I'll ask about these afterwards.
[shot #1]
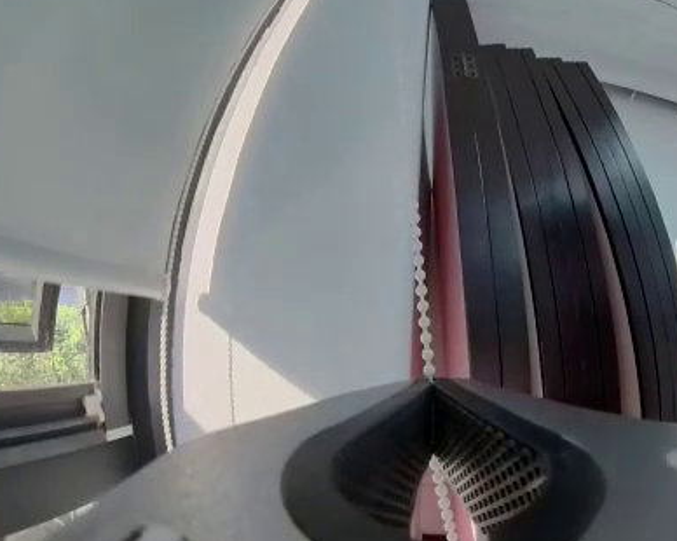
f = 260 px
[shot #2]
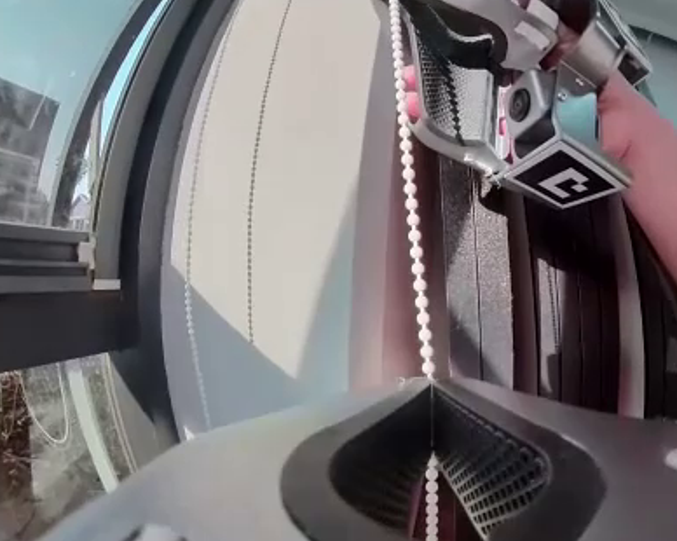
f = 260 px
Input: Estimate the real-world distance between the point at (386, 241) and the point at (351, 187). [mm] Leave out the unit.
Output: 53
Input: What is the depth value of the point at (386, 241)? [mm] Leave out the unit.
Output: 217
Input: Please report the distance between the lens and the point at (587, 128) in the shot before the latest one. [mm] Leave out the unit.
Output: 278
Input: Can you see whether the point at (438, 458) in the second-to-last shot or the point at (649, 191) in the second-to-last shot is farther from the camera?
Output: point at (649, 191) in the second-to-last shot
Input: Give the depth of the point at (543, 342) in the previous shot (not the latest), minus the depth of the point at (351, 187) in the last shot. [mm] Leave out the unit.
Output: 52
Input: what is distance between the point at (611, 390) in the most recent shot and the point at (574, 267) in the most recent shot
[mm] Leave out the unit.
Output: 186
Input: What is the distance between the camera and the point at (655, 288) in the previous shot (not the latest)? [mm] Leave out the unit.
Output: 204
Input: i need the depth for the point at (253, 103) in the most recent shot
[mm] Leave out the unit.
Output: 261
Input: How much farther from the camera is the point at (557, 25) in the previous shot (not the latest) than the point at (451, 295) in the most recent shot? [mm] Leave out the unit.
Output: 555
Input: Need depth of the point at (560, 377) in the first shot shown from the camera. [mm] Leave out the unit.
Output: 247
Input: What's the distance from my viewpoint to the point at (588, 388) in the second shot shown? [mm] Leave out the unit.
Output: 226
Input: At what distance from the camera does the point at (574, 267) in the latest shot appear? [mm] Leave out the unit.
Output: 236
